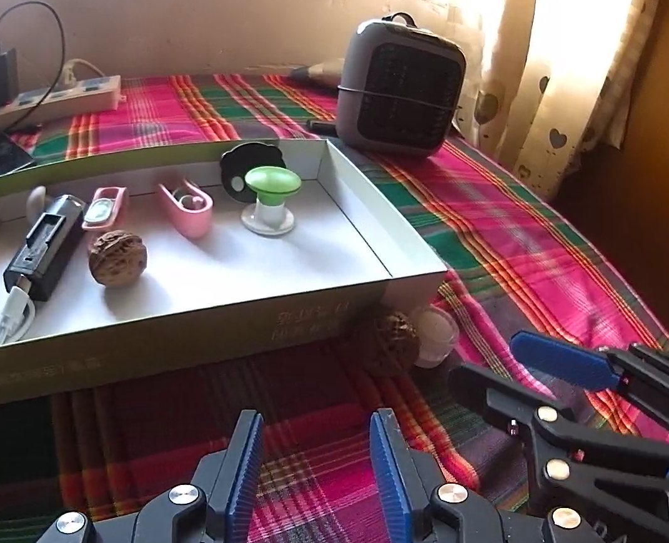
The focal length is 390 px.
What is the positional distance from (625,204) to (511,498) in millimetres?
987

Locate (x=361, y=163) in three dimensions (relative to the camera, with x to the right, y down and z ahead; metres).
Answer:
(0.025, -0.099, 0.342)

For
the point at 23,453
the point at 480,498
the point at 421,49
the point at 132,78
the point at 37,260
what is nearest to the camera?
the point at 480,498

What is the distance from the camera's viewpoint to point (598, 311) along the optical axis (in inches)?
10.64

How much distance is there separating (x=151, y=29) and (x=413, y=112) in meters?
0.409

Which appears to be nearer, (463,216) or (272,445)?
(272,445)

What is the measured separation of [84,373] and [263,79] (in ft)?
1.714

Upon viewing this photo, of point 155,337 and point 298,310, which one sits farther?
point 298,310

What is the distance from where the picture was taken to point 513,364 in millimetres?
199

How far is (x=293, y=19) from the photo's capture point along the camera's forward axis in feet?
1.736

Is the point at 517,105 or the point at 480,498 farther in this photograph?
the point at 517,105

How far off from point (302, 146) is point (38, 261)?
0.189 meters

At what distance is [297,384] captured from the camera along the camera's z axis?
0.158 metres

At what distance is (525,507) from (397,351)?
0.094 m

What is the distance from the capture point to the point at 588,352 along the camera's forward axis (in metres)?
0.145

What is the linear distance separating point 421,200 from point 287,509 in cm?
26.3

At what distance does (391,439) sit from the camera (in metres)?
0.096

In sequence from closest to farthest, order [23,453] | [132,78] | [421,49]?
[23,453] → [421,49] → [132,78]

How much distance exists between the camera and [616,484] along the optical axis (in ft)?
0.230

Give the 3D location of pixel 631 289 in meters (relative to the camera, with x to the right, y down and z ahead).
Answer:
(0.325, 0.007, 0.331)

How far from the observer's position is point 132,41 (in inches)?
17.16

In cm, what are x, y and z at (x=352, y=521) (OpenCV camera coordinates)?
(0.8, 9.0, 11.8)

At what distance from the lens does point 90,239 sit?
0.190m
